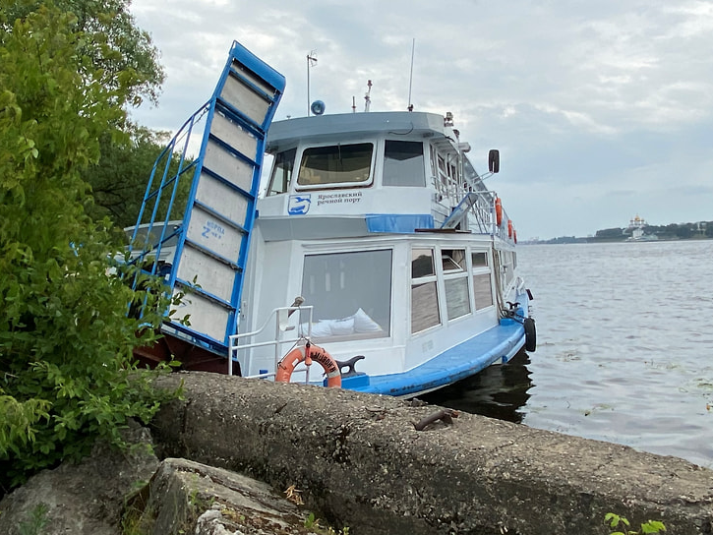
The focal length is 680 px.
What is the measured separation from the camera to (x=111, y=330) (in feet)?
12.5

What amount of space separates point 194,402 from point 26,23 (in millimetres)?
2322

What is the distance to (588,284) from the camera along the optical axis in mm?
46414

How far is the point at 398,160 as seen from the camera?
1124 centimetres

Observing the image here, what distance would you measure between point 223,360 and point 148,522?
4.58m

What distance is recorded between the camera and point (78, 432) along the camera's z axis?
402 cm

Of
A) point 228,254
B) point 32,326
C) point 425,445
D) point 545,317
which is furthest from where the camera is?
point 545,317

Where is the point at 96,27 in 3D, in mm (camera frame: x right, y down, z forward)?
(-6791, -6294, 17950)

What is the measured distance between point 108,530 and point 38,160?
196 centimetres

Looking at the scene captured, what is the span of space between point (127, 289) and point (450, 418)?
1.94 metres

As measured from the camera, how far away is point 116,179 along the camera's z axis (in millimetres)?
17861

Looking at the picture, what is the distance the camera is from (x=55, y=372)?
3553 mm

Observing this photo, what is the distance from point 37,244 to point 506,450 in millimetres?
2591

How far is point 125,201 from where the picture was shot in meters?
18.3

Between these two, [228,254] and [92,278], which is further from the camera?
[228,254]

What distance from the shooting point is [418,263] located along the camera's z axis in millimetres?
9422

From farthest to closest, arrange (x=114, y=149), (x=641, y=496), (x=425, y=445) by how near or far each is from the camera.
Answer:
1. (x=114, y=149)
2. (x=425, y=445)
3. (x=641, y=496)

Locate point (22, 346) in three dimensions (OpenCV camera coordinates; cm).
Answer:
(-182, 43, 373)

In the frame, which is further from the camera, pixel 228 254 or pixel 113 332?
pixel 228 254

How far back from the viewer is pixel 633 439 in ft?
31.2

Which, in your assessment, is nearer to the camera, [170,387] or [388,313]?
[170,387]

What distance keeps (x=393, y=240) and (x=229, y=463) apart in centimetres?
541

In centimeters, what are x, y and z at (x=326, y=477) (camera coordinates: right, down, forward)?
(-16, 111, 359)
